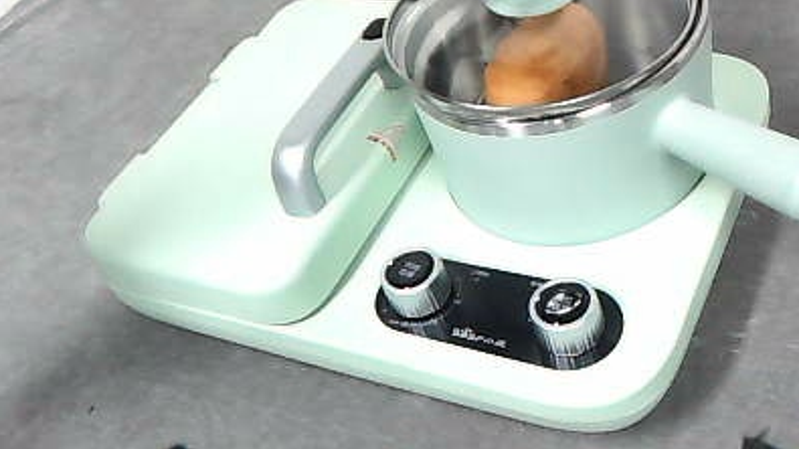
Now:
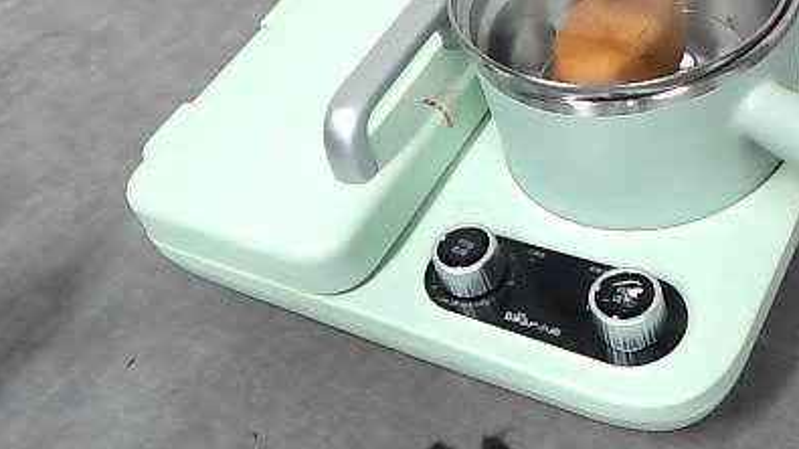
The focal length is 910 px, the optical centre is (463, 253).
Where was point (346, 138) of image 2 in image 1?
[294, 174]
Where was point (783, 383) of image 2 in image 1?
[720, 382]
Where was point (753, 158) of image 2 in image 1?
[674, 171]
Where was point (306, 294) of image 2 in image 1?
[259, 325]
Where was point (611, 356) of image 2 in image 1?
[554, 362]
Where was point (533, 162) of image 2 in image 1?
[471, 186]
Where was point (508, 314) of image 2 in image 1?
[456, 330]
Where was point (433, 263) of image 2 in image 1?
[383, 288]
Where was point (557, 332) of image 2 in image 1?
[502, 344]
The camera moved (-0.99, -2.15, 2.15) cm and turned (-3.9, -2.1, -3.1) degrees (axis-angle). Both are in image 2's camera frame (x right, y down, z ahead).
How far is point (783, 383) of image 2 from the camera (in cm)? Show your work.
Match in image 1: (720, 382)
Lens distortion: small
Corrected for the turn = (720, 382) rotated by (3.9, 2.1, 3.1) degrees = (748, 335)
Parallax in y = 335 - 383 = -48 px
Pixels from centre = 335 - 253 = 82 px
Depth = (focal length * move down - pixels from centre * move ahead) / parallax = (910 * (-2.15) - 82 * 2.15) / (-48) = (-1956.5 - 176.3) / (-48) = -2132.8 / (-48) = 44.4 cm
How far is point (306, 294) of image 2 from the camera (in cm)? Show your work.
Match in image 1: (259, 325)
Lens distortion: small
Corrected for the turn = (259, 325) rotated by (3.9, 2.1, 3.1) degrees = (292, 253)
Parallax in y = 253 - 294 = -41 px
Pixels from centre = 253 - 253 = 0 px
Depth = (focal length * move down - pixels from centre * move ahead) / parallax = (910 * (-2.15) - 0 * 2.15) / (-41) = (-1956.5 - 0) / (-41) = -1956.5 / (-41) = 47.7 cm
